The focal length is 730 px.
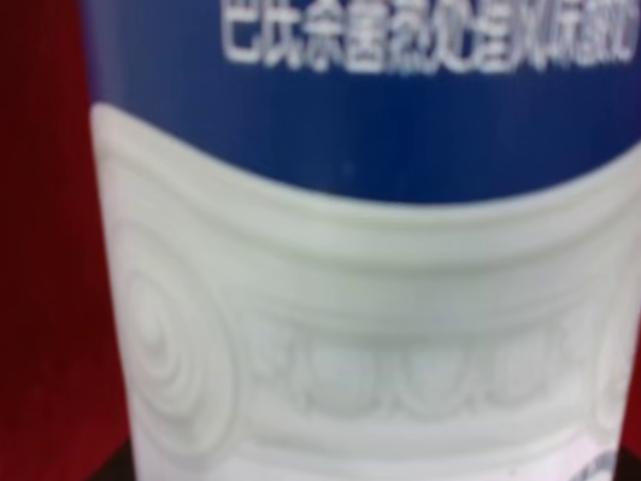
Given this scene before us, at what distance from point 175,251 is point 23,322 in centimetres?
25.5

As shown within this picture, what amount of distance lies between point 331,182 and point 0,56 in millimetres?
276

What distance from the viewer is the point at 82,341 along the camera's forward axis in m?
0.29

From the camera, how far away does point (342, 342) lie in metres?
0.06

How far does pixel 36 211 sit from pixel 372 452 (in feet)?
0.85

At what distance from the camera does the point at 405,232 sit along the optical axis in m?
0.06

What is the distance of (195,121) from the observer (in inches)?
2.37

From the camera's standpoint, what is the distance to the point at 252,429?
65 mm

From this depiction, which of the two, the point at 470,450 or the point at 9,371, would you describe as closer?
the point at 470,450

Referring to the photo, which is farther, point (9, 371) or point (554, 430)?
point (9, 371)

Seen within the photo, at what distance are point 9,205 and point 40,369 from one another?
6.6 cm

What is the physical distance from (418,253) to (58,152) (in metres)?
0.26

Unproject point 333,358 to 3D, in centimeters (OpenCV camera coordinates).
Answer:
(0.1, 1.0, 6.2)

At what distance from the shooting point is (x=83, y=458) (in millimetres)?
291

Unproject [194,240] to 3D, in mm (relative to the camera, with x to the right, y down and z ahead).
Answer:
(-11, 0, 63)

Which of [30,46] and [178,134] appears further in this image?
[30,46]

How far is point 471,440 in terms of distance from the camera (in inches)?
2.58

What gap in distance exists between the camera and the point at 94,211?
11.48 inches

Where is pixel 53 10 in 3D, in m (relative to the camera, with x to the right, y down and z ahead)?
(-0.103, -0.089, 0.292)

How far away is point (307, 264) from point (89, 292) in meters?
0.25

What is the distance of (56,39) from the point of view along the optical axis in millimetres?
292
